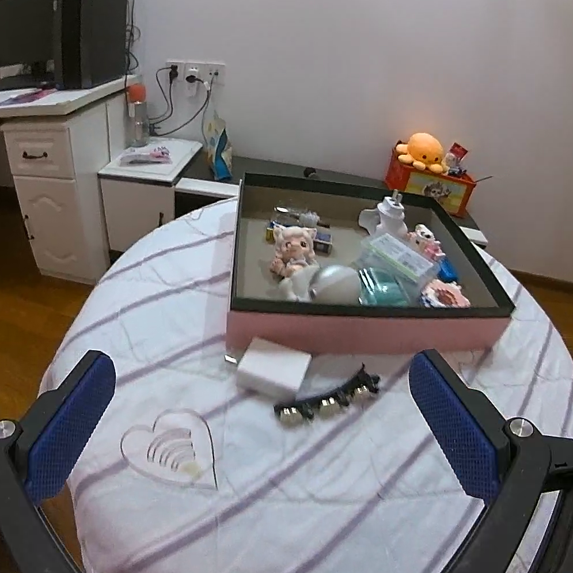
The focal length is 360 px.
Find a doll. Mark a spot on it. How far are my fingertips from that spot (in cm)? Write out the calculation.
Where the fingertips would meet: pixel (258, 342), depth: about 13.1 cm
Doll: pixel (295, 254), depth: about 34.6 cm
Forward = object depth - fingertip depth = 34.6 - 13.1 = 21.5 cm
Right of the fingertips: about 3.5 cm
Down from the fingertips: about -3.1 cm
Distance = sqrt(forward^2 + right^2 + down^2) = sqrt(21.5^2 + 3.5^2 + (-3.1)^2) = 22.0 cm
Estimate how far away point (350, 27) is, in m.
1.121
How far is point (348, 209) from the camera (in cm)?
47.2
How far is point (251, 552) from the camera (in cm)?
15.6
